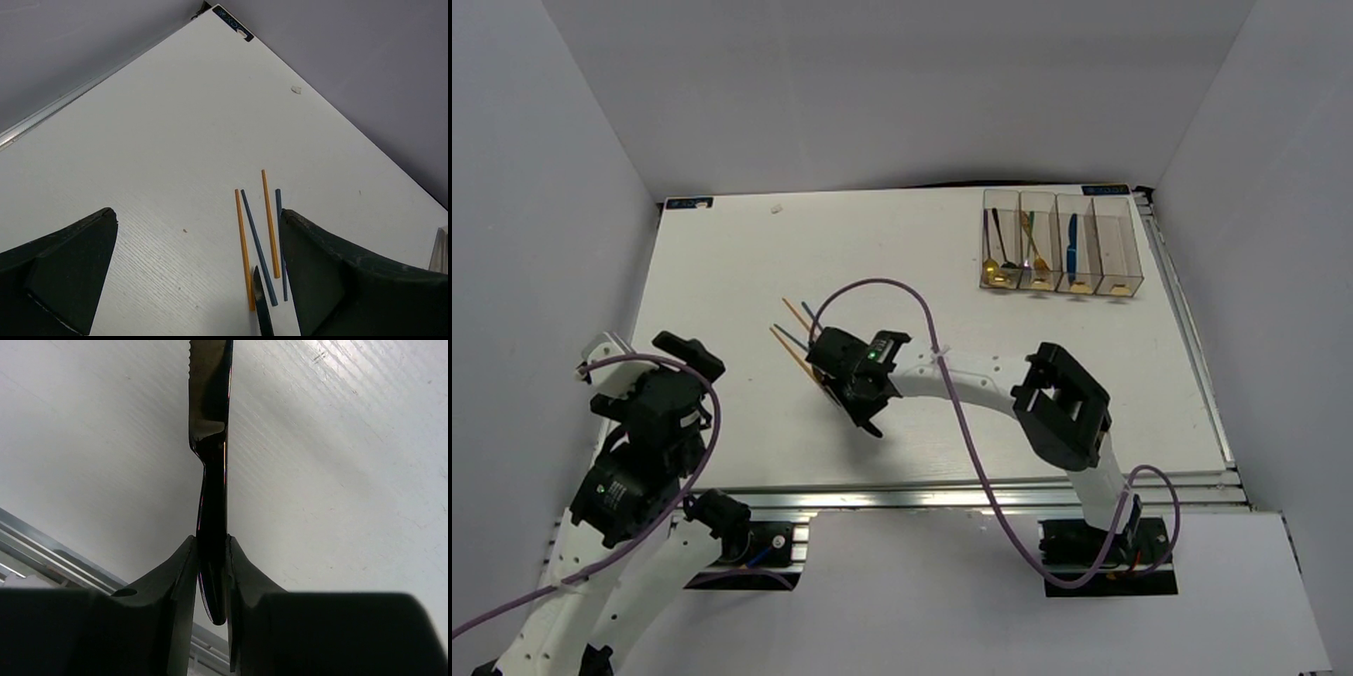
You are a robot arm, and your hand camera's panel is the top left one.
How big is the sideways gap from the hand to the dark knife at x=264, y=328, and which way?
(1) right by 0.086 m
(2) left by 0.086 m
1

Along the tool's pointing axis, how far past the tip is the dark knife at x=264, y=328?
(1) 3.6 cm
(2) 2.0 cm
2

